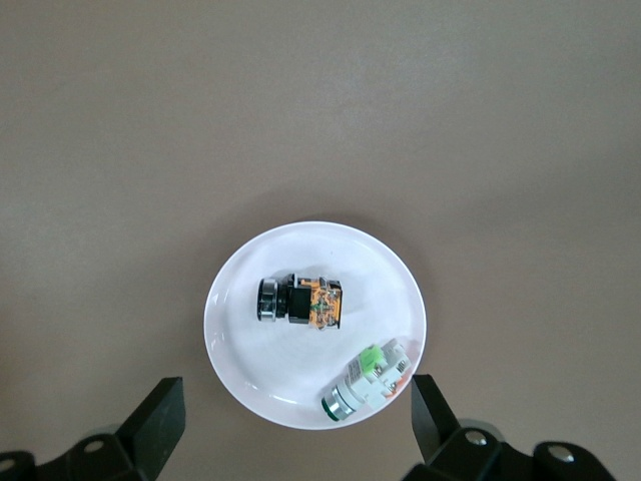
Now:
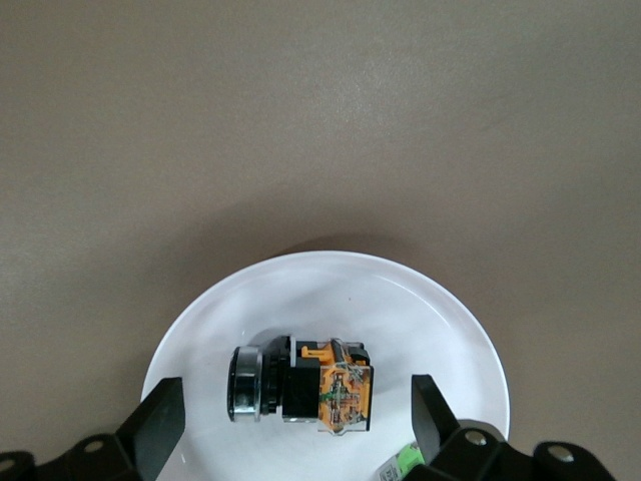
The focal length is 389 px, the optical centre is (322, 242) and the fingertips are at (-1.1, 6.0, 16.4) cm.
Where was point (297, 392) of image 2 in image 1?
[298, 303]
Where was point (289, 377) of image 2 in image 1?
[293, 294]
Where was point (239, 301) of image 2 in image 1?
[264, 252]
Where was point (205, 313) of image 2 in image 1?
[243, 259]
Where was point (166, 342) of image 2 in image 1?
[219, 277]
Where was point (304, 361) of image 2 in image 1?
[302, 286]
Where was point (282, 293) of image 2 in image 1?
[291, 247]
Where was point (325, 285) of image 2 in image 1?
[317, 243]
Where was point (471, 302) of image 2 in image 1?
[408, 258]
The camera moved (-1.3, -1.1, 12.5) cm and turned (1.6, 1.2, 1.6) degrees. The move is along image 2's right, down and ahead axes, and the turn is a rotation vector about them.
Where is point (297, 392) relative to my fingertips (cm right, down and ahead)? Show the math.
Same point in image 1: (298, 303)
Lens distortion: small
Without the rotation = (298, 303) rotated by (-1.6, -1.2, -1.6) degrees = (292, 315)
Parallax in y = 315 - 392 = -77 px
Pixels from centre = 315 - 242 = 73 px
Depth = (focal length × move down - pixels from centre × move ahead) / parallax = (389 × (-1.1) - 73 × 12.5) / (-77) = (-427.9 - 912.5) / (-77) = -1340.4 / (-77) = 17.4 cm
Right of the camera = (x - centre x) × depth / focal length = (297 - 322) × 17.4 / 389 = -1.1 cm
Down from the camera = (y - centre y) × depth / focal length = (392 - 242) × 17.4 / 389 = 6.7 cm
From the fingertips = (right, down, depth) - fingertips = (-1.1, 6.7, 17.4) - (-1.1, 6.0, 16.4) = (0.0, 0.7, 1.0) cm
Between the fingers? maybe
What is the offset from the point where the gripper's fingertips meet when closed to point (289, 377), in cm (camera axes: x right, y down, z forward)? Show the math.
Same point in image 1: (293, 294)
Lens distortion: small
Without the rotation = (293, 294) rotated by (-1.6, -1.2, -1.6) degrees = (286, 306)
Parallax in y = 306 - 377 = -71 px
Pixels from centre = 306 - 242 = 64 px
Depth = (focal length × move down - pixels from centre × move ahead) / parallax = (389 × (-1.1) - 64 × 12.5) / (-71) = (-427.9 - 800) / (-71) = -1227.9 / (-71) = 17.3 cm
Right of the camera = (x - centre x) × depth / focal length = (289 - 322) × 17.3 / 389 = -1.5 cm
Down from the camera = (y - centre y) × depth / focal length = (377 - 242) × 17.3 / 389 = 6.0 cm
From the fingertips = (right, down, depth) - fingertips = (-1.5, 6.0, 17.3) - (-1.1, 6.0, 16.4) = (-0.4, 0.0, 0.9) cm
Between the fingers? maybe
